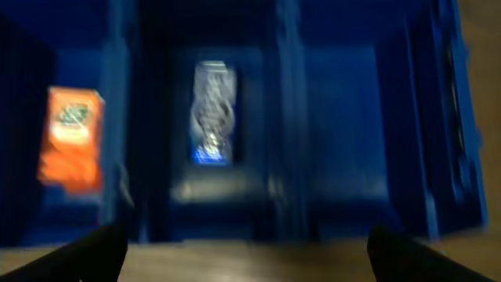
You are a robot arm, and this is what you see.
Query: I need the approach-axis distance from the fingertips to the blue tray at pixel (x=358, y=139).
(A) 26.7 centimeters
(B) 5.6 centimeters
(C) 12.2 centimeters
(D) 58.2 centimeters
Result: C
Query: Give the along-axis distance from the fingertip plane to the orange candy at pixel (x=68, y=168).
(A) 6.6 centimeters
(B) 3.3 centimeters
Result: A
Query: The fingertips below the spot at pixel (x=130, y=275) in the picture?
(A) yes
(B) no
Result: B
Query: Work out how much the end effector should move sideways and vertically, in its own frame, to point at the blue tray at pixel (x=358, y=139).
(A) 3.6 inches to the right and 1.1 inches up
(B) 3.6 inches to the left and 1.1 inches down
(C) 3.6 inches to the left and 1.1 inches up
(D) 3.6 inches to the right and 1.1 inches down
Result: D
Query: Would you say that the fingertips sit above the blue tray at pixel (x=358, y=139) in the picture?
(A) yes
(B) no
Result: B
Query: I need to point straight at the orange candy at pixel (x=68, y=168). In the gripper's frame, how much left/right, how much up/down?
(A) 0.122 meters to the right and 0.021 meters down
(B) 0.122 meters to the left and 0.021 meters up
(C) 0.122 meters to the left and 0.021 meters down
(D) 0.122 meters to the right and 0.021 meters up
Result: C
